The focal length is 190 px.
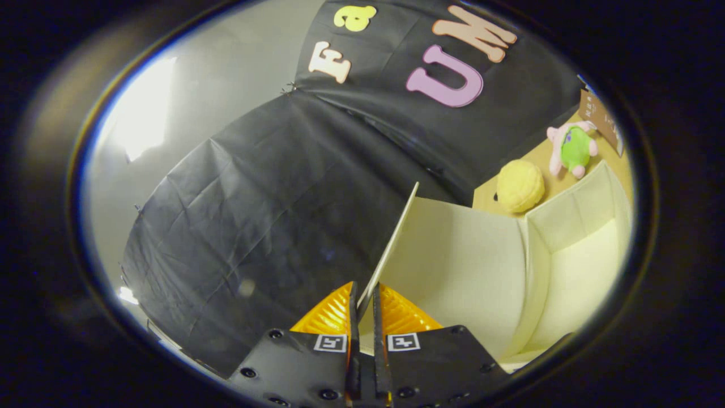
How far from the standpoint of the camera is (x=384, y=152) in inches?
33.78

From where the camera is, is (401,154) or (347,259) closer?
(347,259)

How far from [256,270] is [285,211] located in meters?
0.270

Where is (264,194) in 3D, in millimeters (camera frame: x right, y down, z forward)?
(-402, -74, 646)

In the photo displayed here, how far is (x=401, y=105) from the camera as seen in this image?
0.762 metres

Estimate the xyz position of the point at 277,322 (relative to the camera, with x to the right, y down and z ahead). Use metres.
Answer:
(-0.298, 0.424, 0.459)

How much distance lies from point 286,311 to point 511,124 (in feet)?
3.902

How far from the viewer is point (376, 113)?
34.27 inches

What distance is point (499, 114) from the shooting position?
0.523 meters

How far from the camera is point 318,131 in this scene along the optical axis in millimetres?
828

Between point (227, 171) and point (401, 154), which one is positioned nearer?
point (227, 171)

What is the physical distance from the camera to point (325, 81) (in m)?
0.831

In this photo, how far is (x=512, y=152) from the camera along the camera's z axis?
610 mm

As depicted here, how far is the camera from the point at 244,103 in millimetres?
802

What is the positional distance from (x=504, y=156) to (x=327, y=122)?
0.916 meters

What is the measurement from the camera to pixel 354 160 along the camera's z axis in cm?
79.8

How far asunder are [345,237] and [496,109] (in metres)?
0.867

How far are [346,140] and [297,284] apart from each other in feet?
2.514

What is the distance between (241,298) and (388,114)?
44.74 inches

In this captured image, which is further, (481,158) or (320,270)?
(481,158)

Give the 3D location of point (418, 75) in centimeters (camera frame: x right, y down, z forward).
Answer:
(22.6, -69.0, 58.1)
